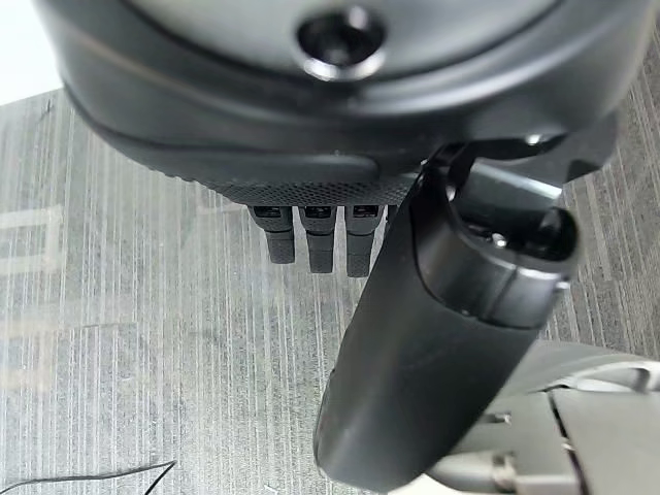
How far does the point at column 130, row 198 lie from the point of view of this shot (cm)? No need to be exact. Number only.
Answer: 65
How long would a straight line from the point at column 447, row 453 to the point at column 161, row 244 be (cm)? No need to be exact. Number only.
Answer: 68
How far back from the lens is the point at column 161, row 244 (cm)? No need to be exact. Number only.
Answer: 63
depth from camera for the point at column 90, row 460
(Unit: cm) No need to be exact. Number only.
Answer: 58
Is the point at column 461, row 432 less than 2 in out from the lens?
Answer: No.
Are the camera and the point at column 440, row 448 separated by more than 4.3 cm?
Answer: Yes.
